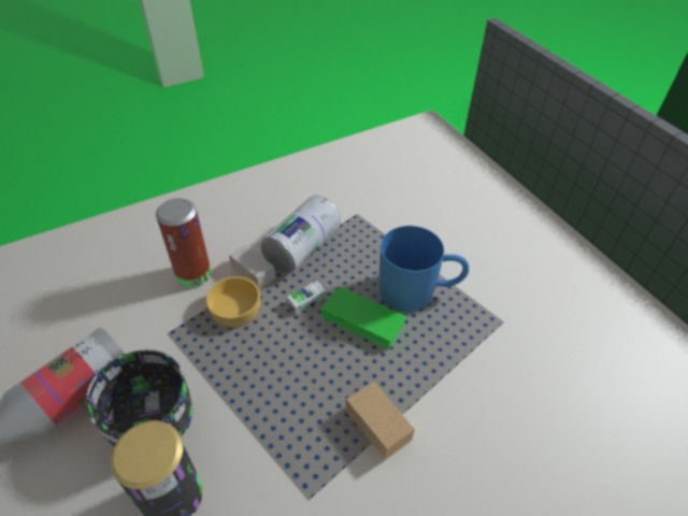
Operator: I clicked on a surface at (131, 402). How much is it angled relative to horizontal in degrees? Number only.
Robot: 0
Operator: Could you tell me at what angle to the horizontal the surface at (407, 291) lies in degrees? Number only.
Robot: 88
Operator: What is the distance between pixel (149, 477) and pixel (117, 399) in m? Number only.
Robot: 0.21
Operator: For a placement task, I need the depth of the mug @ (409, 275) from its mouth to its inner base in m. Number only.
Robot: 0.09
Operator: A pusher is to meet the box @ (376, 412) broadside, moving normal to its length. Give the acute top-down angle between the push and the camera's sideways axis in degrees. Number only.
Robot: 37
